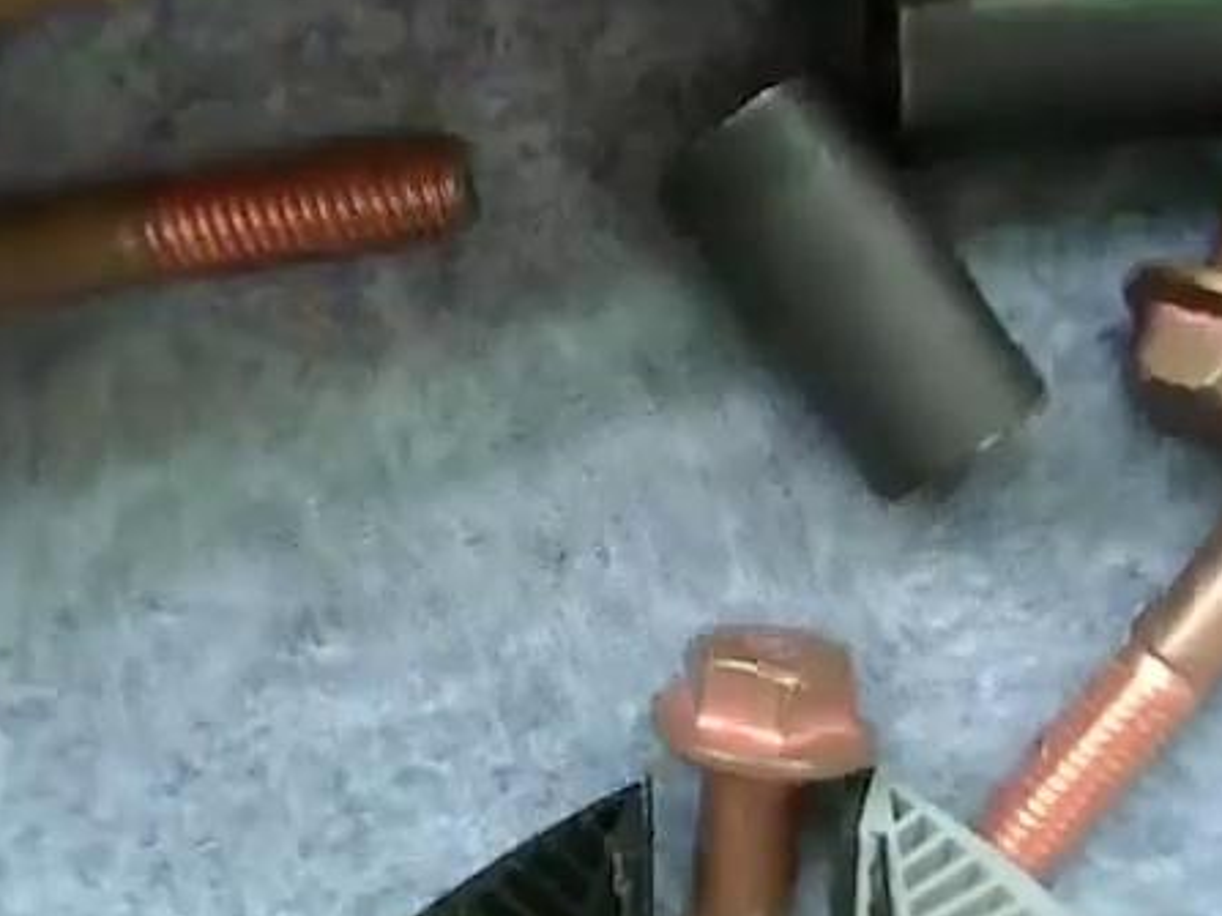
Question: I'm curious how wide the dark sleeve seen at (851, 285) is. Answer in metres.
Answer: 0.016

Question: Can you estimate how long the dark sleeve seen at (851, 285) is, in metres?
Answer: 0.031

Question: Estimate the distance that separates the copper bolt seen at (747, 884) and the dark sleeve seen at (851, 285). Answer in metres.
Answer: 0.052

